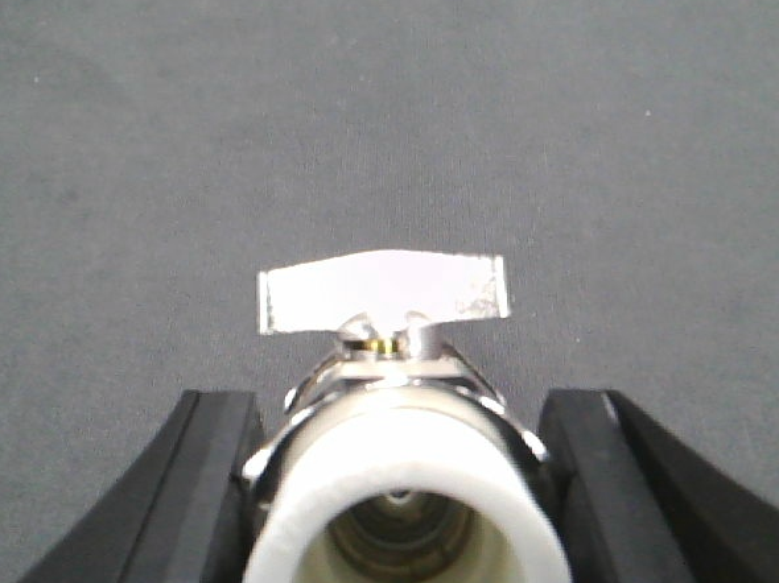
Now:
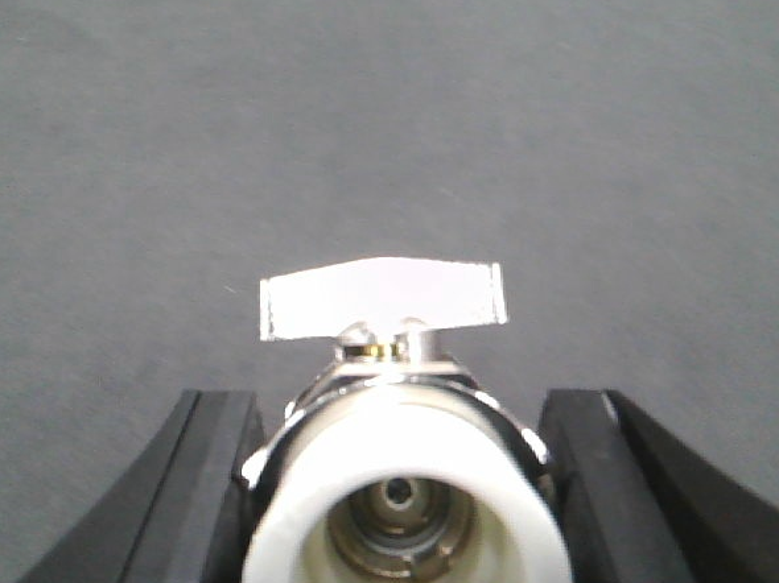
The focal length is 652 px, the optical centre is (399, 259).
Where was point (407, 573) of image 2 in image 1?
moved
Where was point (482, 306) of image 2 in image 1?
moved
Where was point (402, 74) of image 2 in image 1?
[441, 127]
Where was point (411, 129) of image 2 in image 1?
[450, 201]
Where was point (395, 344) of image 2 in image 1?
moved
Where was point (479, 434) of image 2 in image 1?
on the gripper
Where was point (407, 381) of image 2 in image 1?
moved
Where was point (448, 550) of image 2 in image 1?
moved
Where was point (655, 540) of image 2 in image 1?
on the gripper
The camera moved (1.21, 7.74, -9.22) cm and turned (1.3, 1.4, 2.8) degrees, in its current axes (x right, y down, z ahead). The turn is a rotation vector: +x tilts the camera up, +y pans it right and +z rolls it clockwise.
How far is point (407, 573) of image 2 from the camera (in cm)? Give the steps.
Match in image 1: it moved, so can't triangulate
Depth by eye ≈ 10.7 cm
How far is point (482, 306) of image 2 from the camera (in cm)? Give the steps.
Match in image 1: it moved, so can't triangulate
Depth by eye ≈ 17.6 cm
